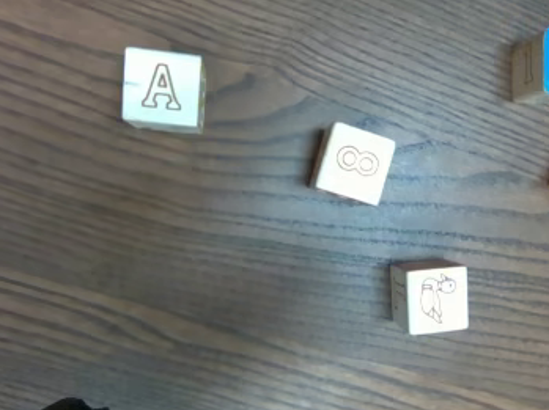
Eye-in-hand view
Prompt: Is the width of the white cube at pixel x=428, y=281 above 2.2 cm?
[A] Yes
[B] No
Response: A

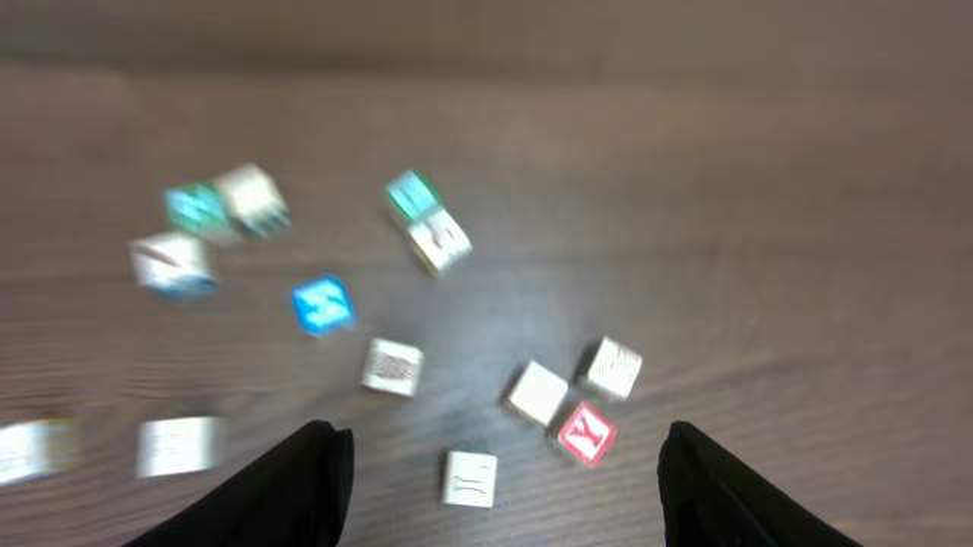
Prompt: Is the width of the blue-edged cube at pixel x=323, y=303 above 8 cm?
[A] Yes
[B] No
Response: B

